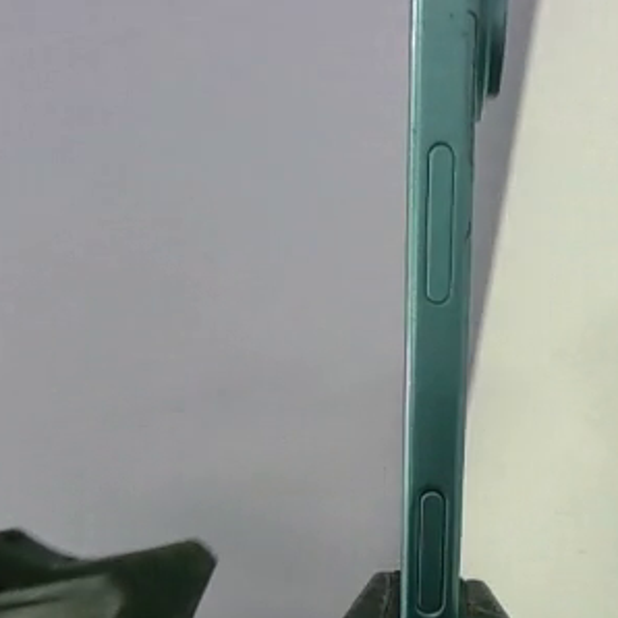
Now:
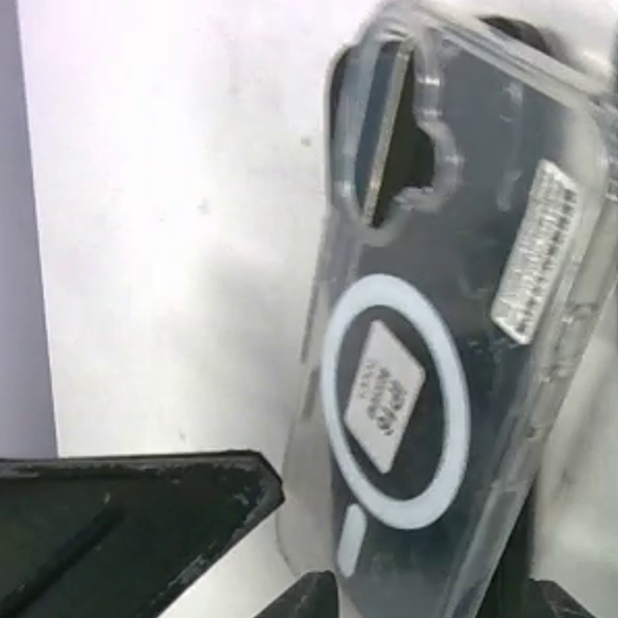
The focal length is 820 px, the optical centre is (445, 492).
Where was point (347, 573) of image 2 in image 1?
out of view
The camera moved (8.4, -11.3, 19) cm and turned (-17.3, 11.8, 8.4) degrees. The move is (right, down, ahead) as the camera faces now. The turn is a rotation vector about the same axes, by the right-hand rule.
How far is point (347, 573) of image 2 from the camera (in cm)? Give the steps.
In image 1: out of view, so can't triangulate
Estimated depth ≈ 21.3 cm
